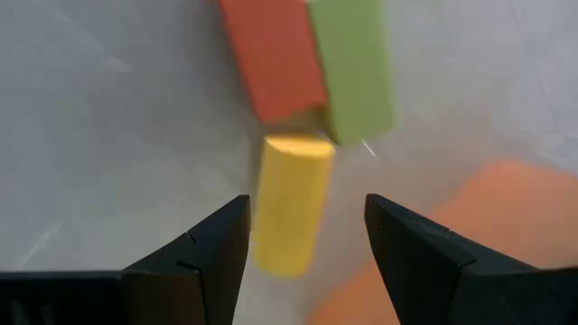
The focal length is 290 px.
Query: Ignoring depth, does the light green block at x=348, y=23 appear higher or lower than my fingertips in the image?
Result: The light green block at x=348, y=23 is higher in the image.
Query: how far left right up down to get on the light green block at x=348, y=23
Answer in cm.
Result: Just 1.2 cm right and 6.5 cm up.
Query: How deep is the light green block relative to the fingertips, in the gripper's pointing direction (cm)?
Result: 2.6 cm or so.
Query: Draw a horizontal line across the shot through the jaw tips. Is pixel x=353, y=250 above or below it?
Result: Pixel x=353, y=250 appears below the jaw tips in the shot.
